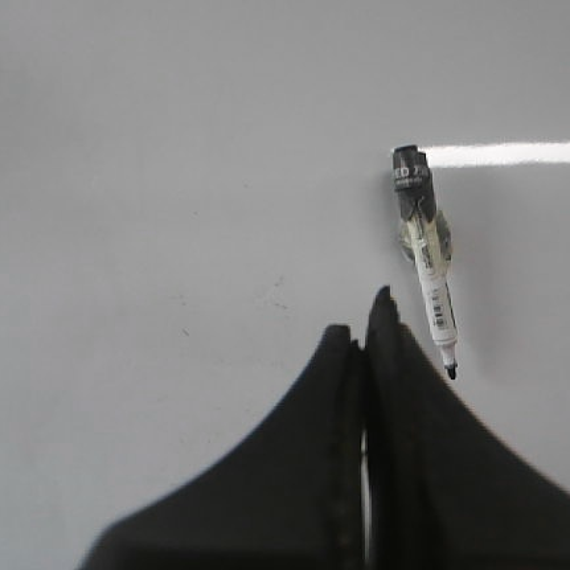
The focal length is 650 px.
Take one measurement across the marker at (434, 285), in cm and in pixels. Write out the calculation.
True size ~ 14.1 cm
Opposite edges: (407, 146), (453, 378)
Size in pixels = sqrt((453 - 407)**2 + (378 - 146)**2) = 237 px
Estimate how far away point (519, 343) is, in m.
0.39
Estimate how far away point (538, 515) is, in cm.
6.5
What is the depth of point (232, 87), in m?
0.38
